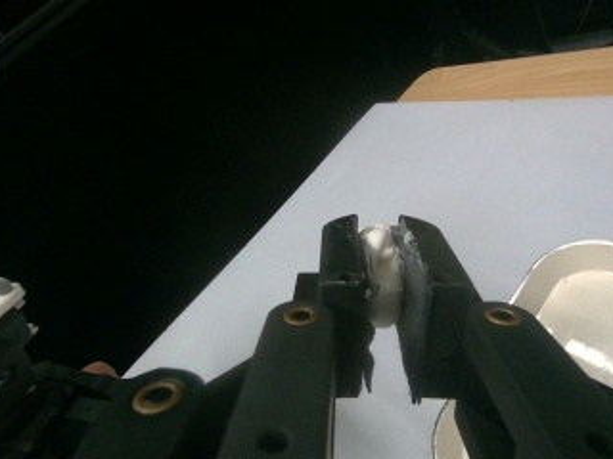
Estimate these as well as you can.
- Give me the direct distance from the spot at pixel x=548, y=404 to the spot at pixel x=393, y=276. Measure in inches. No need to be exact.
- About 2 in.
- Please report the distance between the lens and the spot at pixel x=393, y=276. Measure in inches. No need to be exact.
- About 4 in.
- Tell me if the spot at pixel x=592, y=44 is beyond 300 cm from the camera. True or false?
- False.
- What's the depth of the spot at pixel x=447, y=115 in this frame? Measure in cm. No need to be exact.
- About 42 cm.
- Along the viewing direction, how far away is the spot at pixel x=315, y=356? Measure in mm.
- About 60 mm.
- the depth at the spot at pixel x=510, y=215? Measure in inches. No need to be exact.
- About 11 in.
